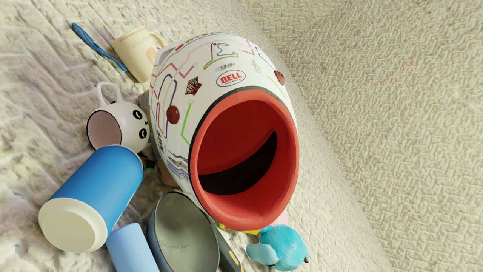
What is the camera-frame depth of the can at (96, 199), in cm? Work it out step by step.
Opposite edges: (139, 156), (53, 245)
Actual span across the view: about 15.8 cm
Apparent span = sqrt((139 - 53)^2 + (245 - 156)^2) = 124 px
Focal length: about 350 px
Distance from the camera = focal length * actual span / apparent span = 350 * 15.8 / 124 = 44.6 cm
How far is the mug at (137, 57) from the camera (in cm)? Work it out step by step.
Opposite edges: (120, 36), (149, 80)
Actual span across the view: about 11.6 cm
Apparent span = sqrt((149 - 120)^2 + (80 - 36)^2) = 53 px
Distance from the camera = focal length * actual span / apparent span = 350 * 11.6 / 53 = 76.6 cm
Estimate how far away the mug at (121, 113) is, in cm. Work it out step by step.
Opposite edges: (101, 81), (101, 147)
Actual span across the view: about 10.5 cm
Apparent span = 147 - 81 = 66 px
Distance from the camera = focal length * actual span / apparent span = 350 * 10.5 / 66 = 55.7 cm
